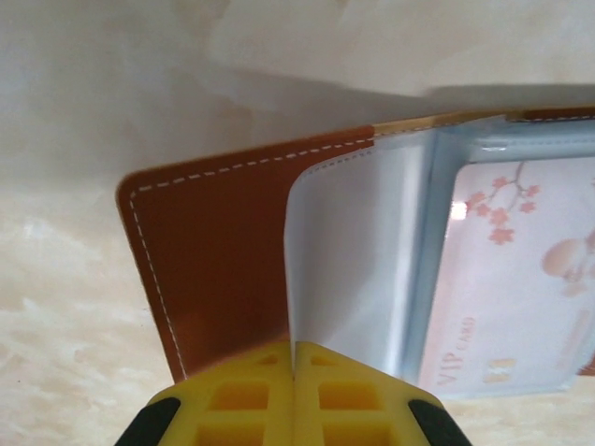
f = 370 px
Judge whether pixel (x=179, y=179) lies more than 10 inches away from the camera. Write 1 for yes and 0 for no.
0
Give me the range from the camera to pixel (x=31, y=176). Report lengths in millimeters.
102 millimeters
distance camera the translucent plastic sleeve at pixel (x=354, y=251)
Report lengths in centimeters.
11.0 centimeters
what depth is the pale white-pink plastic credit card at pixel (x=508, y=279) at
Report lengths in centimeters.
10.9 centimeters
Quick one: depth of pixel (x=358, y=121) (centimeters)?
9.7 centimeters
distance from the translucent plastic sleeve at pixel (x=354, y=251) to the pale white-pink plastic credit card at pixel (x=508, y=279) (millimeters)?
46 millimeters
